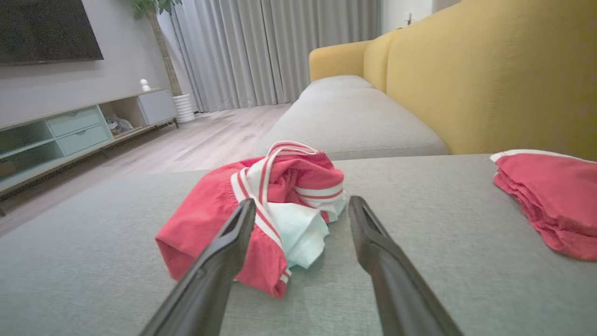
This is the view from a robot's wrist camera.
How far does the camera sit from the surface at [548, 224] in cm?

I'd say 21.7 cm.

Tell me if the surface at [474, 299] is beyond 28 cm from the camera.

no

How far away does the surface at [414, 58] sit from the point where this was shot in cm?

About 91.8 cm from the camera.

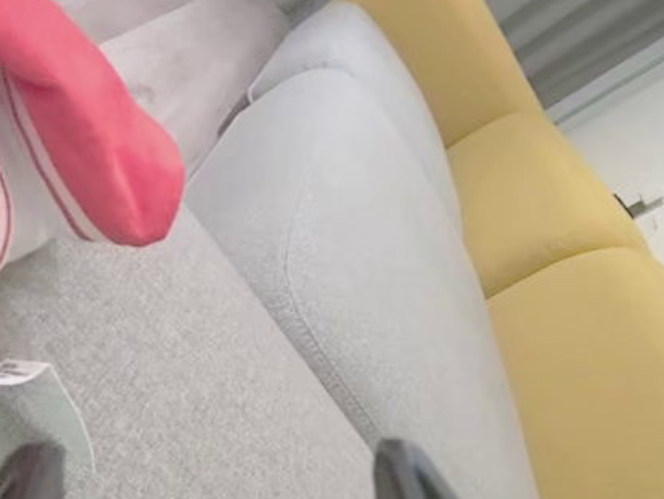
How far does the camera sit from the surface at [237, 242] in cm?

I'd say 72.7 cm.

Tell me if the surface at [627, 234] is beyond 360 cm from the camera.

no

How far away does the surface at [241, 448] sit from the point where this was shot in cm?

About 30.4 cm from the camera.

